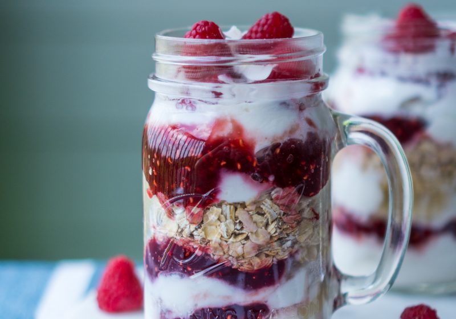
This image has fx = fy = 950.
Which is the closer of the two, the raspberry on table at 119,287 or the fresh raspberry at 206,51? Looking at the raspberry on table at 119,287 and the fresh raspberry at 206,51, the camera sits closer to the fresh raspberry.
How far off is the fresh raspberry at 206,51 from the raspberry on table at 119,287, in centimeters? A string stretched from the raspberry on table at 119,287 to the fresh raspberry at 206,51 would measure 13.4 centimeters.
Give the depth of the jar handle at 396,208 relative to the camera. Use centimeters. In this image, the depth of the jar handle at 396,208 is roughly 39.7 centimeters.
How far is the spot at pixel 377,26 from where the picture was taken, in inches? The distance between the lens and the spot at pixel 377,26 is 17.7 inches.
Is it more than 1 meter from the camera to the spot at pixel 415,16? nope
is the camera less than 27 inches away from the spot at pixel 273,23 yep
